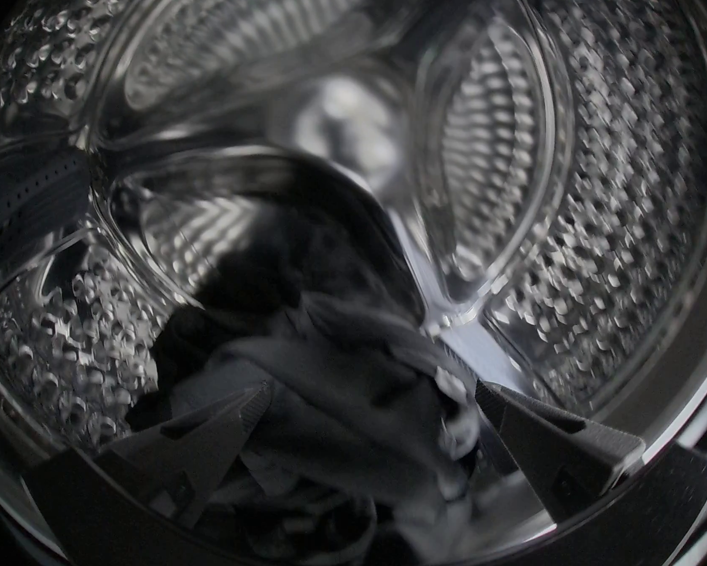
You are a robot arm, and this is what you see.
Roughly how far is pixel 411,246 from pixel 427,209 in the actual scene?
3.7 cm
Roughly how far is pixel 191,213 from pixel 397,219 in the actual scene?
19.7 cm
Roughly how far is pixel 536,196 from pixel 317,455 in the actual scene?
31.4 cm
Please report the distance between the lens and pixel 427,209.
18.6 cm
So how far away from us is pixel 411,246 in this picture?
20.1 cm
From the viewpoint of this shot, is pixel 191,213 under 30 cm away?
yes
